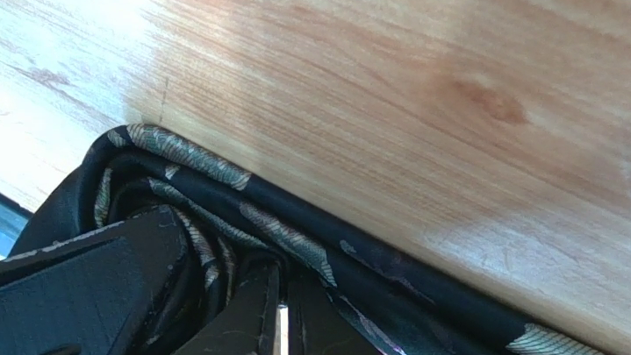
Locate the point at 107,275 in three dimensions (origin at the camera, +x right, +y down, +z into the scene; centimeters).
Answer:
(-4.6, 2.2, 12.3)

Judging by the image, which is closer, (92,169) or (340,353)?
(340,353)

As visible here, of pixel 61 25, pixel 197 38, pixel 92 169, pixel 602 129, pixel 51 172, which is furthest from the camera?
pixel 51 172

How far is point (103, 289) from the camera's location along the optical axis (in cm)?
12.2

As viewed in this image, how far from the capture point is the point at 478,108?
71 mm

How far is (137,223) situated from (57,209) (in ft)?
0.122

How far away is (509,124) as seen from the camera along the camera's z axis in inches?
2.78

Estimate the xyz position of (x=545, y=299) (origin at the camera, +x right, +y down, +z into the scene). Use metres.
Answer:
(0.041, 0.022, 0.103)

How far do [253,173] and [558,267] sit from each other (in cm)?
6.3

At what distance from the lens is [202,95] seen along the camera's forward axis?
10.5 cm

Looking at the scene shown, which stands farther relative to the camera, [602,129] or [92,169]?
[92,169]

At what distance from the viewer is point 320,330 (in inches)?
3.67

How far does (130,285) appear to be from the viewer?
0.402 ft

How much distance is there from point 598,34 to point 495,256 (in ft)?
0.171

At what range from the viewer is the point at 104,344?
116 mm

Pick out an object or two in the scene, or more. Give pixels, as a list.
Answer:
- tie (290, 241)

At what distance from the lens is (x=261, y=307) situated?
4.12 inches

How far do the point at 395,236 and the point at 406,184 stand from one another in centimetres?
2.1
